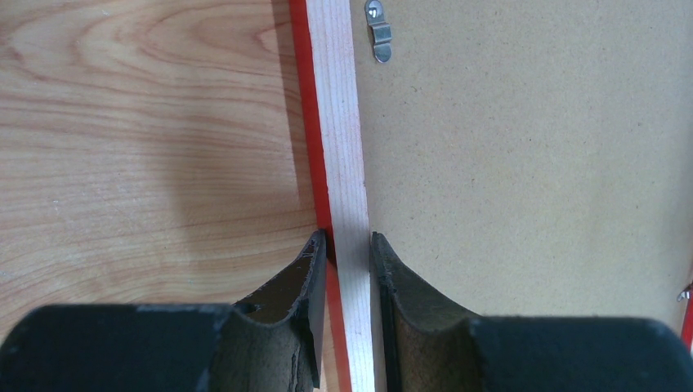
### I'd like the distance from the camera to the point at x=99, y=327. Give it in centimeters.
approximately 3.3 centimeters

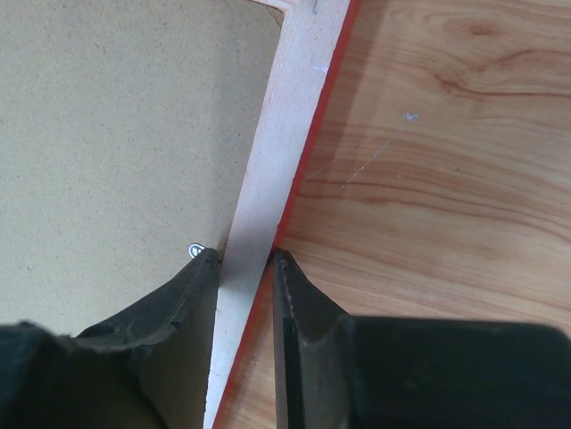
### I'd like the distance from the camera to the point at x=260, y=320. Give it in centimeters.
approximately 17.3 centimeters

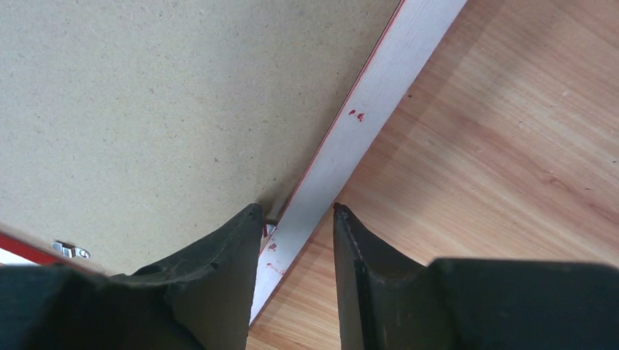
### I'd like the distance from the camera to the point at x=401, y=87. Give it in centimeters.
approximately 10.3 centimeters

